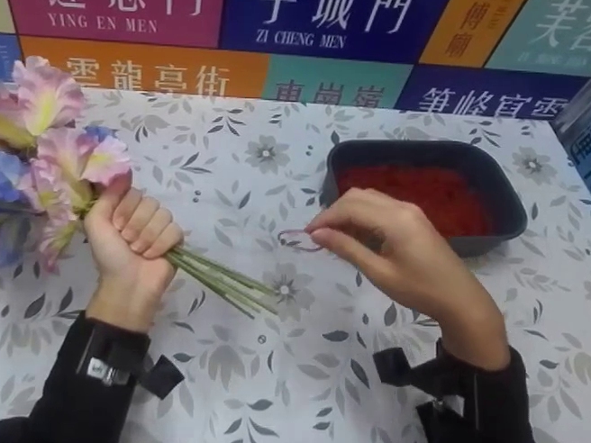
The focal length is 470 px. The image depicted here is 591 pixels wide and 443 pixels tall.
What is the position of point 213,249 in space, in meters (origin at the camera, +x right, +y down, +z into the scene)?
(-0.105, 0.035, 0.598)

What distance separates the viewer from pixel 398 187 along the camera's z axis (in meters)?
0.70

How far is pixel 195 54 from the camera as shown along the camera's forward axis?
0.70 metres

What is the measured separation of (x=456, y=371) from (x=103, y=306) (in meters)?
0.29

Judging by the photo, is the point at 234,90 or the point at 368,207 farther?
the point at 234,90

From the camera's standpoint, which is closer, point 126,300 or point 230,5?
point 126,300

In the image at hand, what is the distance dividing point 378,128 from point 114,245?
0.53 meters

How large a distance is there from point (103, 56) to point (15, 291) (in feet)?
1.25

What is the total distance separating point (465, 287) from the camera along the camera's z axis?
393 millimetres

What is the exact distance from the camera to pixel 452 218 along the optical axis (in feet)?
2.24

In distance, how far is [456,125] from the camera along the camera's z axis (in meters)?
0.84

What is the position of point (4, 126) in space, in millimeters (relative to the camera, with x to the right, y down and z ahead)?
(-265, -86, 390)

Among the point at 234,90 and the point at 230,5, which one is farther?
the point at 234,90

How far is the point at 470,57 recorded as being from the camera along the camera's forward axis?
0.77 meters

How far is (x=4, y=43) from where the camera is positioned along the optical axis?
2.063ft

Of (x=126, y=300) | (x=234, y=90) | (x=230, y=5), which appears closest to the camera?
(x=126, y=300)

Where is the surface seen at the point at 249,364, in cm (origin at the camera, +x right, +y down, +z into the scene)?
(-5.2, 15.6, 53.0)

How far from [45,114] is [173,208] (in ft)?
0.80

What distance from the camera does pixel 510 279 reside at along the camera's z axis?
685mm

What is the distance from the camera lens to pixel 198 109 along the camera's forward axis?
2.411ft

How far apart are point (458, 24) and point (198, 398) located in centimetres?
61.2

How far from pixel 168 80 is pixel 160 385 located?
51.0 centimetres

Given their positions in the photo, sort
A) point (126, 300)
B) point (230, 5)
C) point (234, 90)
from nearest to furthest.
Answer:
point (126, 300)
point (230, 5)
point (234, 90)
